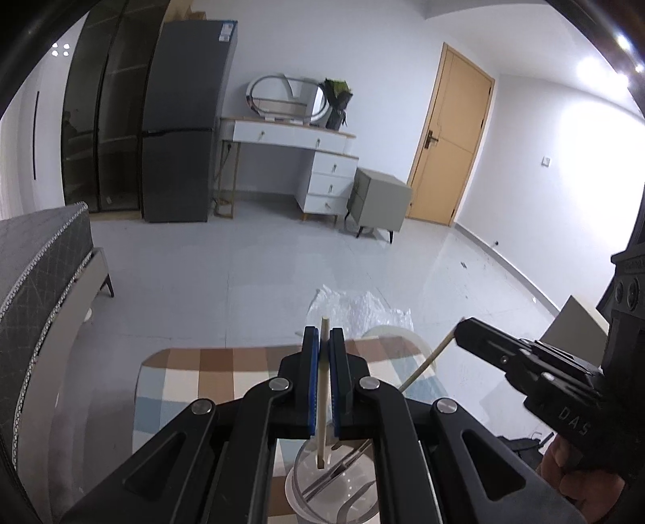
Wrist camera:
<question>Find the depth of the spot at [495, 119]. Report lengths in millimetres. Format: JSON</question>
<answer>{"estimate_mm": 2028}</answer>
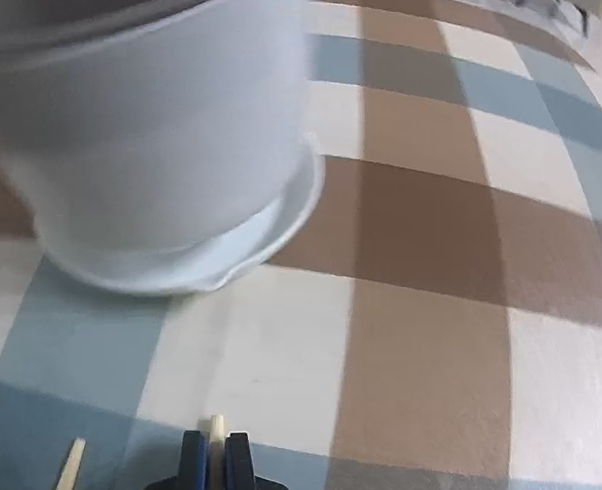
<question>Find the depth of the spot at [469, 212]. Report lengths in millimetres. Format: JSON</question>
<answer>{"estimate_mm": 180}</answer>
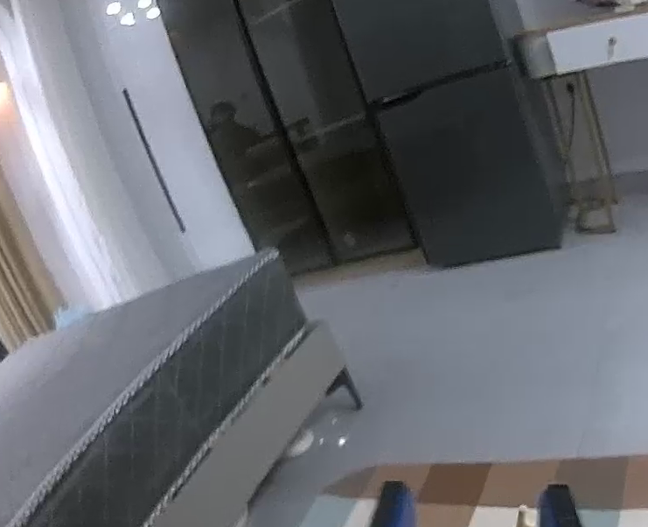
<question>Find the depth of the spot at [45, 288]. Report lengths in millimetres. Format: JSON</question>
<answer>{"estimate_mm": 3975}</answer>
